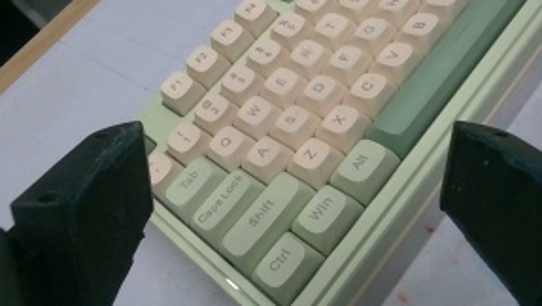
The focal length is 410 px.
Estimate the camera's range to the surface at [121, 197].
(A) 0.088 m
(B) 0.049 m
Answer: A
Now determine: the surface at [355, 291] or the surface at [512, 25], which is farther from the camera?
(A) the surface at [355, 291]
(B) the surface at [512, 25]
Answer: B
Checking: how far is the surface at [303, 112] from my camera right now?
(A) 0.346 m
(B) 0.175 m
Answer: B
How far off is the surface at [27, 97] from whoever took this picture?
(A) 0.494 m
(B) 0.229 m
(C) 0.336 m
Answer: C
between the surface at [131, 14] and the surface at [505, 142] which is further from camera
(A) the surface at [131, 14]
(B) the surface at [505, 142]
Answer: A
